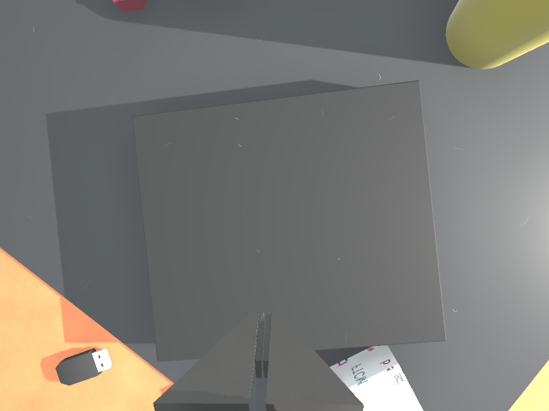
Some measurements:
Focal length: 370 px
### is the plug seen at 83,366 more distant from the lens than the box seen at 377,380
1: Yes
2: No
1

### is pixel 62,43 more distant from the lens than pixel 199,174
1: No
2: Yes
2

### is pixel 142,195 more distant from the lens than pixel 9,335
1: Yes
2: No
2

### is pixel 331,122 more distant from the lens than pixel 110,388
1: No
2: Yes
1

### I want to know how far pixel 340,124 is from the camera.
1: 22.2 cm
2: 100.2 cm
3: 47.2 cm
1

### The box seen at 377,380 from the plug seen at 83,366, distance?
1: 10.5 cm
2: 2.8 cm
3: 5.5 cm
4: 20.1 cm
4

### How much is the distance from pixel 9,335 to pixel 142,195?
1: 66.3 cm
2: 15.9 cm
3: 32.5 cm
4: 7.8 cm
2

